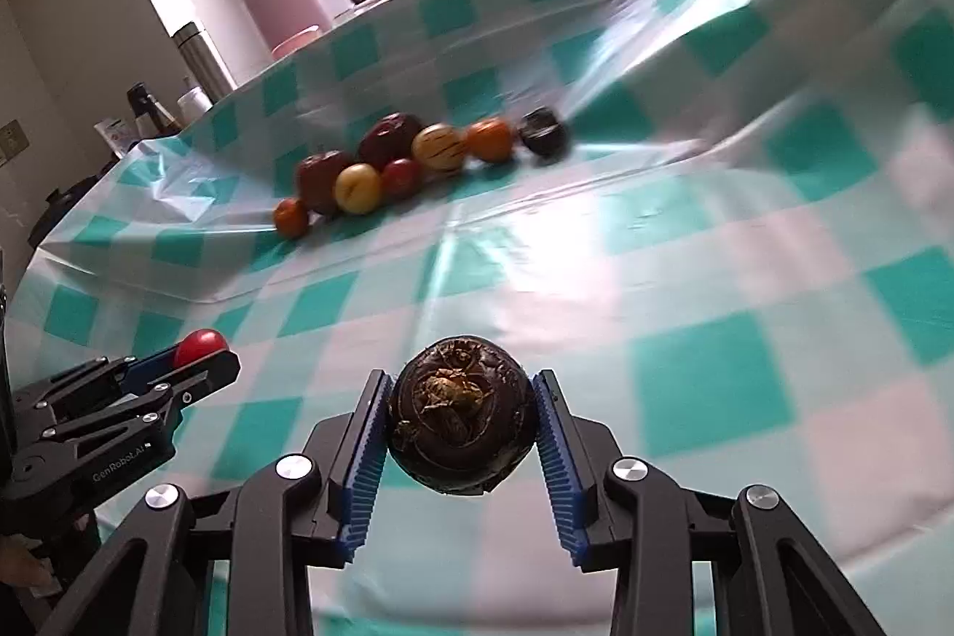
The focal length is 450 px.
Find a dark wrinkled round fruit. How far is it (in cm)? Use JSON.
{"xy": [459, 417], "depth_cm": 10.2}
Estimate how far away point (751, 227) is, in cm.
18.4
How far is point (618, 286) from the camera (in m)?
0.198
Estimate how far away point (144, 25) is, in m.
0.659
